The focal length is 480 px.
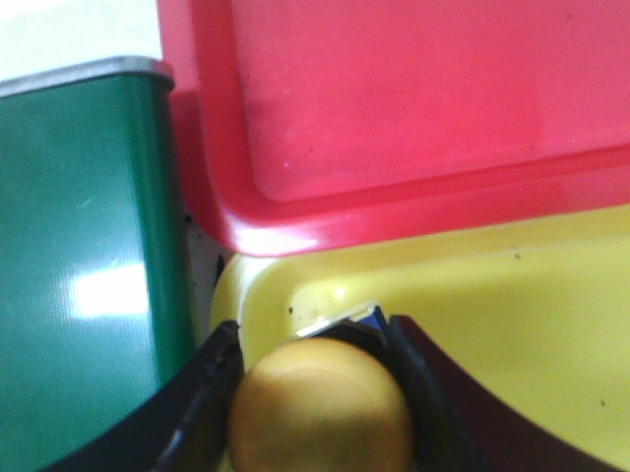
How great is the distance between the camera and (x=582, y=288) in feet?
0.639

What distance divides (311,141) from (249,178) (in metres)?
0.032

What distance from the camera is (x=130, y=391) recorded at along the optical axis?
0.470 ft

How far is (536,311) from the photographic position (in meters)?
0.196

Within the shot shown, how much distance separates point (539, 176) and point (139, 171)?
13.6 cm

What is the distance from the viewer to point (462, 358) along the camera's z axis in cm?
19.8

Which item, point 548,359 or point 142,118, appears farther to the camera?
point 548,359

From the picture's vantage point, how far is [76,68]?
0.497 ft

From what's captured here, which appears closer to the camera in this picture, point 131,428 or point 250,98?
point 131,428

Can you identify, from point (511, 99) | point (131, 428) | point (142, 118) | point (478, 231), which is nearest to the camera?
point (131, 428)

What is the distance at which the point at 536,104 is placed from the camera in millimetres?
201

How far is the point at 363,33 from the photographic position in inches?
8.39

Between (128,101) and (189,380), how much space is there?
98 millimetres

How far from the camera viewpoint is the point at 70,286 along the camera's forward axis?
148 mm

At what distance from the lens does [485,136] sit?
20.2cm

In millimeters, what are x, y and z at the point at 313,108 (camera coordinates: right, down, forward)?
(1, -51, 212)

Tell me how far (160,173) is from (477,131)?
129 mm

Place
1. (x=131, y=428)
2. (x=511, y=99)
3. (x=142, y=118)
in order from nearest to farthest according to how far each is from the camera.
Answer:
(x=131, y=428)
(x=142, y=118)
(x=511, y=99)

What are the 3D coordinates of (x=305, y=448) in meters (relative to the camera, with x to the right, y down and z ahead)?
(-0.001, 0.040, 0.086)

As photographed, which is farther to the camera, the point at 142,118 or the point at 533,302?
the point at 533,302

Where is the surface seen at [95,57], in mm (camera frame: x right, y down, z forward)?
(-102, -79, 230)

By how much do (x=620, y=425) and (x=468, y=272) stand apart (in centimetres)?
8.1

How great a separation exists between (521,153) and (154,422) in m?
0.176
